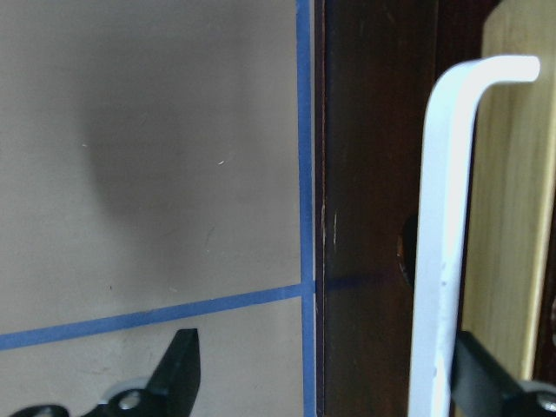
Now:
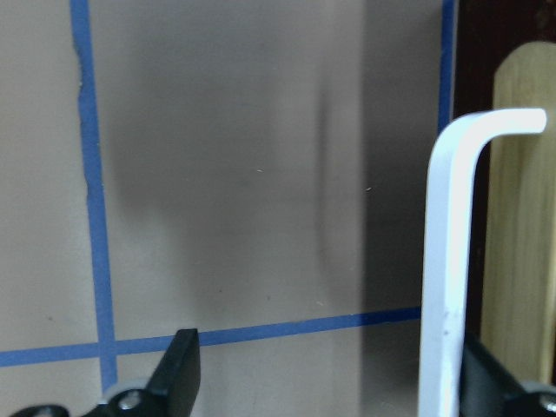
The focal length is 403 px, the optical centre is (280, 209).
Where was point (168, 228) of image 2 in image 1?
out of view
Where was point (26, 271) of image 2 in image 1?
out of view
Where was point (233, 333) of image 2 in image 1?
[72, 327]
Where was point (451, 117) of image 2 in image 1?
[313, 81]
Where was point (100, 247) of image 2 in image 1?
out of view
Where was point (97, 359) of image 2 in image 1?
out of view
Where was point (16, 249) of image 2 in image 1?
out of view
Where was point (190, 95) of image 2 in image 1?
out of view
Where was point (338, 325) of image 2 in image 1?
[198, 311]
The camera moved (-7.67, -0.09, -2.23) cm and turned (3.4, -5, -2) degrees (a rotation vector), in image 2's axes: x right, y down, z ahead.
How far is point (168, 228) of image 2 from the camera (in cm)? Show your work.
Match in image 1: out of view, so can't triangulate
Depth ≈ 25.5 cm
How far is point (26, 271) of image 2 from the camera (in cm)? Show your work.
Match in image 1: out of view, so can't triangulate
Depth ≈ 23.8 cm
